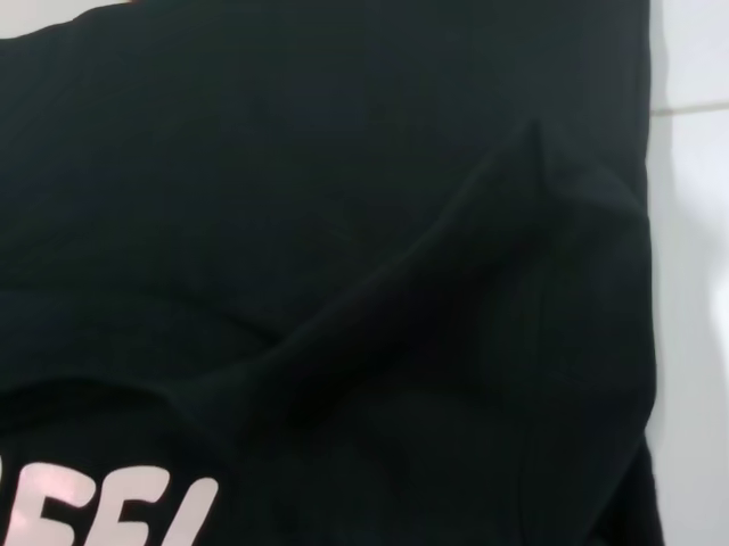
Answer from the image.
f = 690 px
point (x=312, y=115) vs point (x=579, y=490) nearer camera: point (x=579, y=490)
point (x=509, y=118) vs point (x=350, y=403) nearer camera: point (x=350, y=403)
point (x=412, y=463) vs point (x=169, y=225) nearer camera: point (x=412, y=463)
